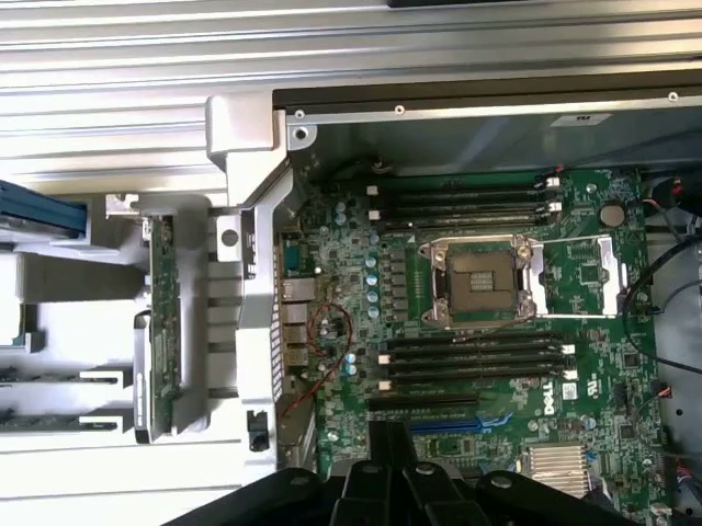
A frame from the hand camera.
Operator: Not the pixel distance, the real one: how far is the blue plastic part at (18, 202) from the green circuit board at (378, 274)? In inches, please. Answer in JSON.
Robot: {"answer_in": 10.2}
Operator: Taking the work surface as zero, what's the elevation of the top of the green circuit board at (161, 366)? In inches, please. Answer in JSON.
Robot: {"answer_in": 3.1}
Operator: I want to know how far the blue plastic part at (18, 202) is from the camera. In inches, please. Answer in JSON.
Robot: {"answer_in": 10.8}
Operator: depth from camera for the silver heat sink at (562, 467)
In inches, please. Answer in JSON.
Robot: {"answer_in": 13.6}
